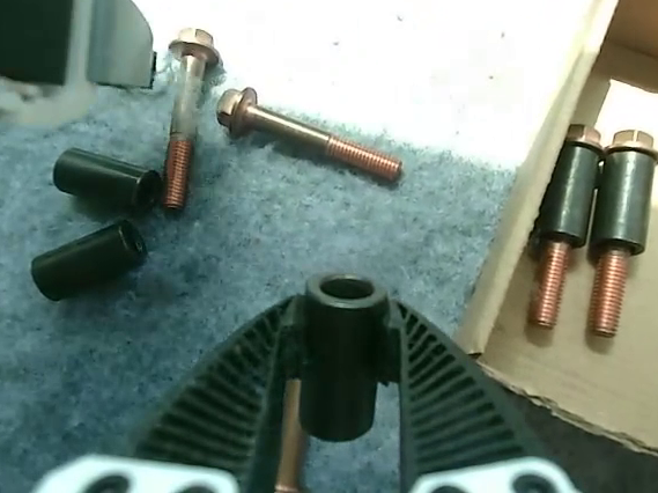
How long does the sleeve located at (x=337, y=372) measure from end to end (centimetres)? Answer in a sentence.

I make the sleeve located at (x=337, y=372) about 3.7 centimeters.

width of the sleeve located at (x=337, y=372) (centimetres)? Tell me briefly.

About 1.9 centimeters.

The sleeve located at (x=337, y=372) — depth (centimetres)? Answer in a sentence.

That's 11.3 centimeters.

